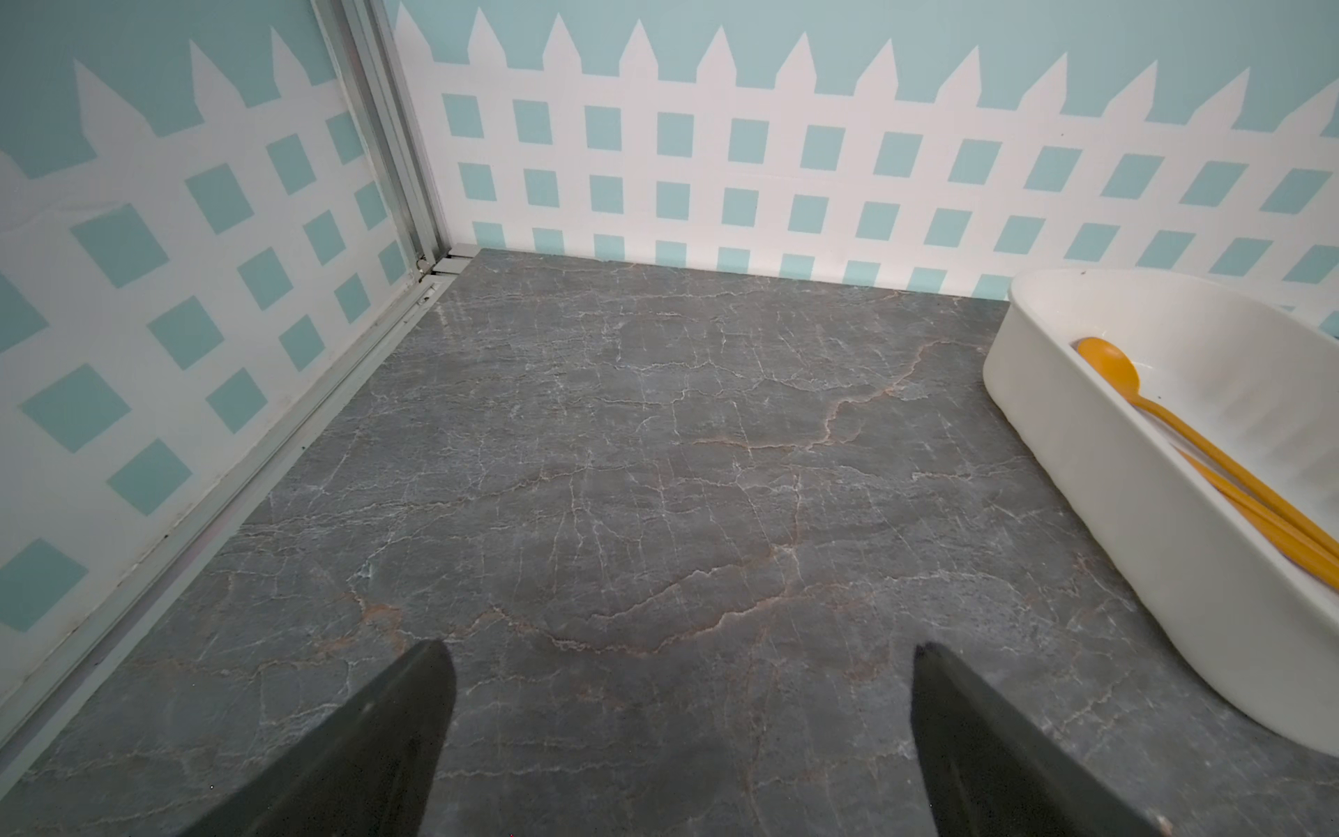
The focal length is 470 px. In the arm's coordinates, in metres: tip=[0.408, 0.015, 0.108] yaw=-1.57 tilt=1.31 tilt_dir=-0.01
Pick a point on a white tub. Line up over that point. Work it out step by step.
White tub: pixel (1188, 550)
Where the gripper would land: (660, 797)
Gap right in the image ≈ 0.205 m
Gap up in the image ≈ 0.065 m
Image right, in the arm's axes = (cos(yaw), sin(yaw)) = (cos(-1.57), sin(-1.57)) = (0.001, -1.000)
Image up, in the arm's axes = (-sin(yaw), cos(yaw)) = (1.000, 0.001)
Move = gap right × image right + gap up × image up = 0.205 × (0.001, -1.000) + 0.065 × (1.000, 0.001) = (0.065, -0.205) m
Target = tip + move = (0.408, 0.015) + (0.065, -0.205) = (0.473, -0.190) m
Distance to move = √(0.065² + (-0.205)²) = 0.215 m
Lined up to begin with (within 0.02 m)? 0.215 ≥ 0.02, so no
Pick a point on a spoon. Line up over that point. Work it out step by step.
Spoon: pixel (1113, 364)
Where the gripper would land: (660, 797)
Gap right in the image ≈ 0.297 m
Gap up in the image ≈ 0.212 m
Image right, in the arm's axes = (cos(yaw), sin(yaw)) = (cos(-1.57), sin(-1.57)) = (0.001, -1.000)
Image up, in the arm's axes = (-sin(yaw), cos(yaw)) = (1.000, 0.001)
Move = gap right × image right + gap up × image up = 0.297 × (0.001, -1.000) + 0.212 × (1.000, 0.001) = (0.212, -0.297) m
Target = tip + move = (0.408, 0.015) + (0.212, -0.297) = (0.620, -0.282) m
Distance to move = √(0.212² + (-0.297)²) = 0.365 m
Lined up to begin with (within 0.02 m)? 0.365 ≥ 0.02, so no
